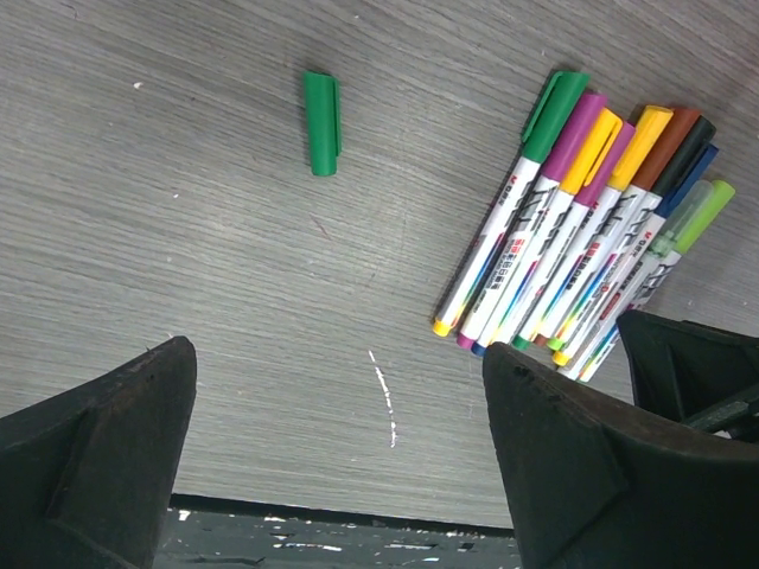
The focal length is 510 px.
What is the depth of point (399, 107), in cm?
21.9
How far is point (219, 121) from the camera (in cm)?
20.7
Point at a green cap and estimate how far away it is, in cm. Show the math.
Position in the image: (319, 83)
Opposite edges: (320, 74), (325, 175)
Span in the image = √((325 - 320)² + (175 - 74)²) = 101 px
True span ≈ 4.0 cm
Depth = focal length · true span / span in the image = 510 · 4.0 / 101 = 20.2 cm
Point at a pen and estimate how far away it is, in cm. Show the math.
Position in the image: (565, 89)
Opposite edges: (435, 333), (573, 72)
Span in the image = √((573 - 435)² + (333 - 72)²) = 295 px
True span ≈ 13.8 cm
Depth = focal length · true span / span in the image = 510 · 13.8 / 295 = 23.9 cm
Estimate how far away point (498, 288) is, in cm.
26.5
